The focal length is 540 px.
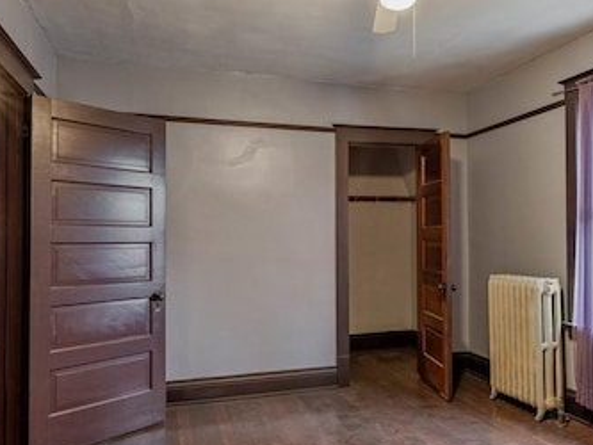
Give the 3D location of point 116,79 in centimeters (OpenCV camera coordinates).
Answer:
(-136, -110, 432)

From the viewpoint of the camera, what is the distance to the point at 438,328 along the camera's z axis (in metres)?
4.39

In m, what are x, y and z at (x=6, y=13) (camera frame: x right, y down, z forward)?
(-1.47, -1.07, 2.93)

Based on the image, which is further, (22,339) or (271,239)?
(271,239)

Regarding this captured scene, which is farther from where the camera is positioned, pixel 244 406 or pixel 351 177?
pixel 351 177

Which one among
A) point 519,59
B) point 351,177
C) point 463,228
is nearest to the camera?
point 519,59

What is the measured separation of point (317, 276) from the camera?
183 inches

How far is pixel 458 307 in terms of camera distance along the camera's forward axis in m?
4.96

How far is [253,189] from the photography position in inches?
178

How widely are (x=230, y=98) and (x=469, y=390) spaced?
10.3 ft

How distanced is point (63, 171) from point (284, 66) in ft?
6.01

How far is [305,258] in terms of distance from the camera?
4.61 m

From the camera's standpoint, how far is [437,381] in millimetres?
4389

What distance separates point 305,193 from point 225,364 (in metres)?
1.55

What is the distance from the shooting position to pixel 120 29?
364 cm

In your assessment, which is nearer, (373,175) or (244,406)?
(244,406)

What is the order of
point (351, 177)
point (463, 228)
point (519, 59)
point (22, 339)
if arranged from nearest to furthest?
point (22, 339), point (519, 59), point (463, 228), point (351, 177)

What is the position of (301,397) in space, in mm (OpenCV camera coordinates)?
(61, 1419, 4372)

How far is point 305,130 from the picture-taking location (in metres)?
4.63

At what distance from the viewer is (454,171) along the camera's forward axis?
4958mm

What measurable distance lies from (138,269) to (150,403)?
3.05ft

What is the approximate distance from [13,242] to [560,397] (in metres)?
3.65

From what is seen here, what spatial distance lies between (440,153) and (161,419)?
9.42 feet
